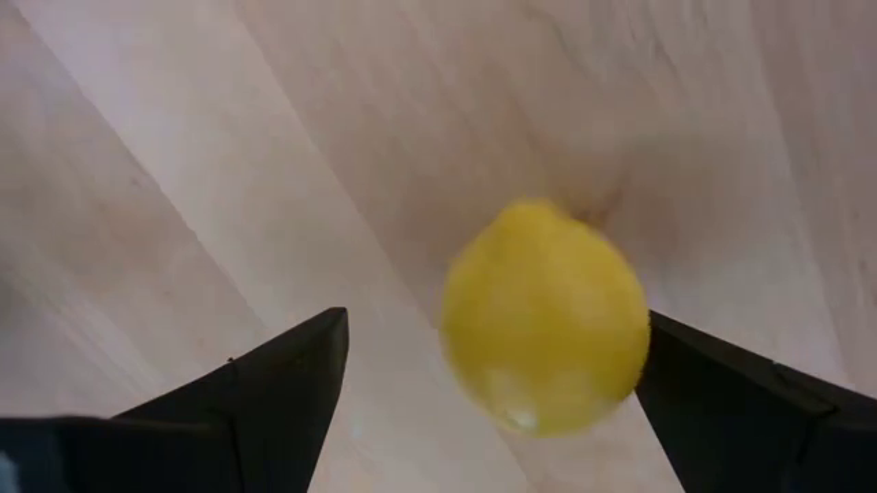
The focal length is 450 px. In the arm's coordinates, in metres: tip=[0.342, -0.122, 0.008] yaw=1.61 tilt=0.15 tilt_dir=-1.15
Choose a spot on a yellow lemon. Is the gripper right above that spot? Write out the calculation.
Yellow lemon: at (546, 312)
Going straight down, the gripper lands at: (482, 323)
Gap right in the picture ≈ 0.013 m
Gap up in the picture ≈ 0.016 m
Picture right, in the arm's axes = (cos(yaw), sin(yaw)) = (cos(1.61), sin(1.61)) = (-0.039, 0.999)
Picture up, in the arm's axes = (-sin(yaw), cos(yaw)) = (-0.999, -0.039)
Move = gap right × picture right + gap up × picture up = 0.013 × (-0.039, 0.999) + 0.016 × (-0.999, -0.039) = (-0.016, 0.012) m
Goal = tip + move = (0.342, -0.122) + (-0.016, 0.012) = (0.326, -0.110) m
Distance to move = √((-0.016)² + 0.012²) = 0.02000 m
Lined up (within 0.02 m)? 0.02000 ≥ 0.02, so no
